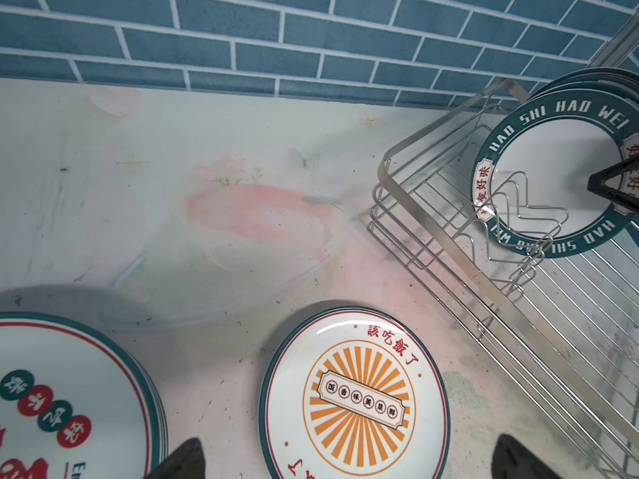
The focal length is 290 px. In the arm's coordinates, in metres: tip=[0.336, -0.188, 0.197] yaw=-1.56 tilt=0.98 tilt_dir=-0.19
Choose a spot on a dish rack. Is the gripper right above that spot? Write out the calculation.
Dish rack: at (572, 328)
Spot straight below the gripper: (281, 449)
Offset right in the picture ≈ 0.383 m
Offset up in the picture ≈ 0.133 m
Picture right, in the arm's axes = (cos(yaw), sin(yaw)) = (cos(-1.56), sin(-1.56)) = (0.011, -1.000)
Picture up, in the arm's axes = (-sin(yaw), cos(yaw)) = (1.000, 0.011)
Move = offset right × picture right + offset up × picture up = 0.383 × (0.011, -1.000) + 0.133 × (1.000, 0.011) = (0.137, -0.382) m
Goal = tip + move = (0.336, -0.188) + (0.137, -0.382) = (0.473, -0.570) m
Distance to move = √(0.137² + (-0.382)²) = 0.406 m
Lined up (within 0.02 m)? 0.406 ≥ 0.02, so no
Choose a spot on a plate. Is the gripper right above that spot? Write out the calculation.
Plate: at (353, 401)
Spot straight below the gripper: (281, 449)
Offset right in the picture ≈ 0.065 m
Offset up in the picture ≈ 0.037 m
Picture right, in the arm's axes = (cos(yaw), sin(yaw)) = (cos(-1.56), sin(-1.56)) = (0.011, -1.000)
Picture up, in the arm's axes = (-sin(yaw), cos(yaw)) = (1.000, 0.011)
Move = offset right × picture right + offset up × picture up = 0.065 × (0.011, -1.000) + 0.037 × (1.000, 0.011) = (0.038, -0.065) m
Goal = tip + move = (0.336, -0.188) + (0.038, -0.065) = (0.374, -0.253) m
Distance to move = √(0.038² + (-0.065)²) = 0.075 m
Lined up (within 0.02 m)? 0.075 ≥ 0.02, so no
